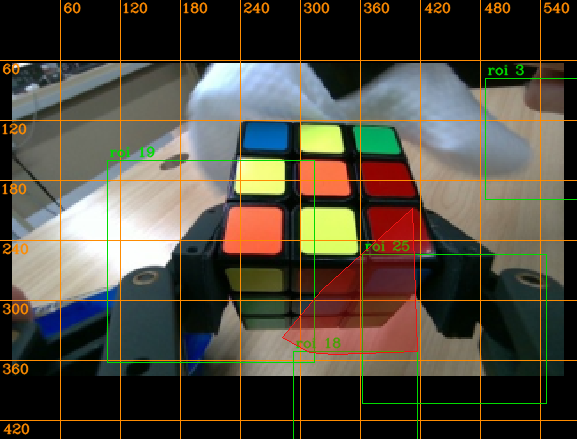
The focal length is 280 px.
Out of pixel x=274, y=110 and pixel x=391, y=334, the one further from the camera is pixel x=391, y=334.
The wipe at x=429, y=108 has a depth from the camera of 10.9cm.
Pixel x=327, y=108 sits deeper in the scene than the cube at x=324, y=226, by 4.5cm.
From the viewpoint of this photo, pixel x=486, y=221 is 21.0cm away.
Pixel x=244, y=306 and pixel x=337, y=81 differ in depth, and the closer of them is pixel x=244, y=306.
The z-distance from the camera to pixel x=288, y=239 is 6.8cm.
